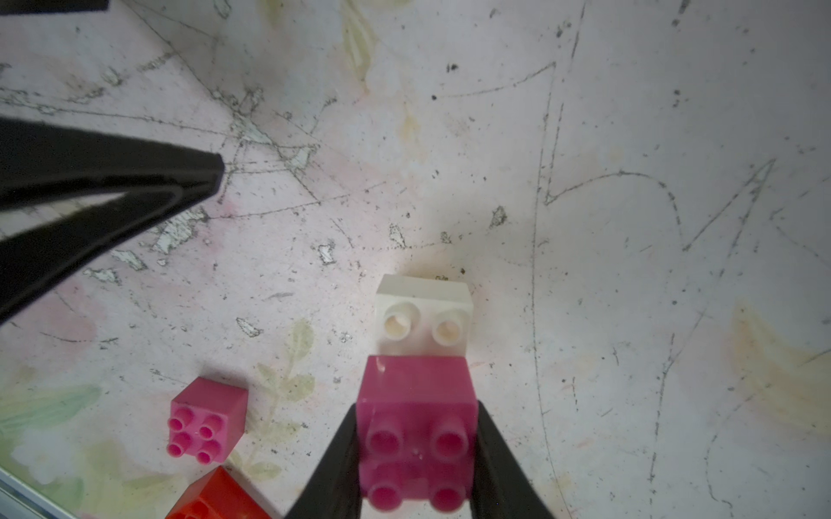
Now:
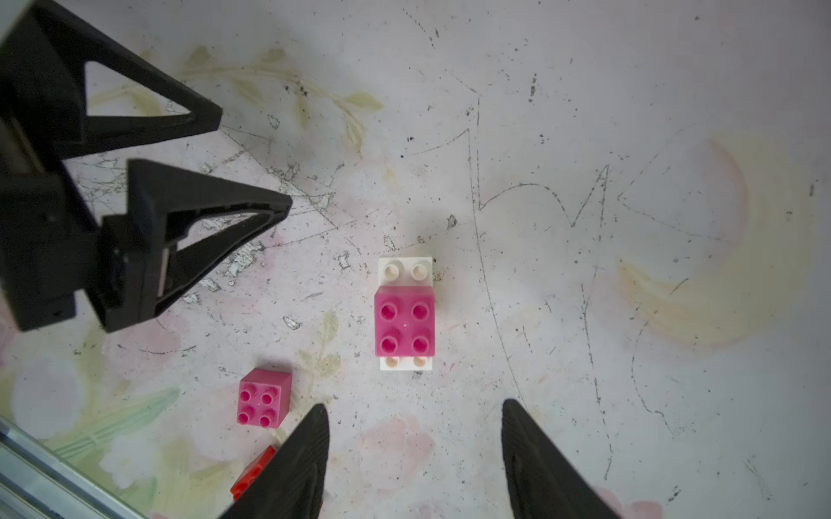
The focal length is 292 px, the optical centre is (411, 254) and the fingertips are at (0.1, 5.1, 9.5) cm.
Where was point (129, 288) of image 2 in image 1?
out of view
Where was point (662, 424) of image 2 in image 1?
[726, 515]
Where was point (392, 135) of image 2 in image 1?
[422, 56]
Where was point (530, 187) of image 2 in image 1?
[635, 178]
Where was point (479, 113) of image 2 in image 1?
[578, 36]
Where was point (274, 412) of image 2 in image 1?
[218, 445]
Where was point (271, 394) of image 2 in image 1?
[212, 426]
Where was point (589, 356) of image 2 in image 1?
[655, 426]
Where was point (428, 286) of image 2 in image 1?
[461, 359]
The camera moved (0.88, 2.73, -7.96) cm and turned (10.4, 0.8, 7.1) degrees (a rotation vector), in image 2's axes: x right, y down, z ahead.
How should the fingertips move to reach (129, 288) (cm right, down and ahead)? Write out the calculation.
Match in image 1: out of view, so can't triangulate
Estimated depth ~ 10.5 cm
Right of the camera = (x - centre x) * depth / focal length = (129 - 411) * 10.5 / 292 = -10.1 cm
Down from the camera = (y - centre y) * depth / focal length = (288 - 254) * 10.5 / 292 = 1.2 cm
From the fingertips = (right, down, depth) - fingertips = (-10.1, 1.2, 10.5) - (0.1, 5.1, 9.5) = (-10.2, -3.9, 1.0) cm
Between the fingers? no
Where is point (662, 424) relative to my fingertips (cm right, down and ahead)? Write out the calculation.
Match in image 1: (726, 515)
Lens distortion: small
Without the rotation = (726, 515) rotated by (-10.4, -0.8, -7.1) degrees = (816, 571)
Disparity in x = 816 - 662 = 154 px
Pixels from centre = 816 - 411 = 405 px
Depth = (focal length * move right - pixels from centre * move ahead) / disparity = (292 * 0.88 - 405 * (-7.96)) / 154 = (256.96 - (-3223.8)) / 154 = 3480.76 / 154 = 22.6 cm
Right of the camera ~ 19.5 cm
Down from the camera ~ 12.3 cm
From the fingertips = (right, down, depth) - fingertips = (19.5, 12.3, 22.6) - (0.1, 5.1, 9.5) = (19.4, 7.2, 13.1) cm
Between the fingers? no
